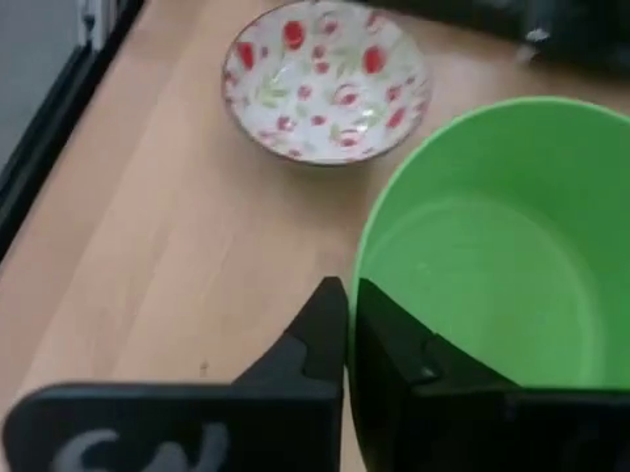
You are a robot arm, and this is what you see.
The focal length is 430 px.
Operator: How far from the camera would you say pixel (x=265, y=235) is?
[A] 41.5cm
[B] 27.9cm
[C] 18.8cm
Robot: B
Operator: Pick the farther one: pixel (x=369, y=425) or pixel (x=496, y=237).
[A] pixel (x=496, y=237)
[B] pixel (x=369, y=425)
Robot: A
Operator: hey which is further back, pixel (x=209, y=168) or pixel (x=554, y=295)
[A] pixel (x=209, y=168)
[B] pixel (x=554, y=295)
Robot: A
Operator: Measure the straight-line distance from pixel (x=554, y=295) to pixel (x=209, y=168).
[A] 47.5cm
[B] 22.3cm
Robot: B
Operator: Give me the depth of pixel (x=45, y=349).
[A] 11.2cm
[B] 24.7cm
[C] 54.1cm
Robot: B
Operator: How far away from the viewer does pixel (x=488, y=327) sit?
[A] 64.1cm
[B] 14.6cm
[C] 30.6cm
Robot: B
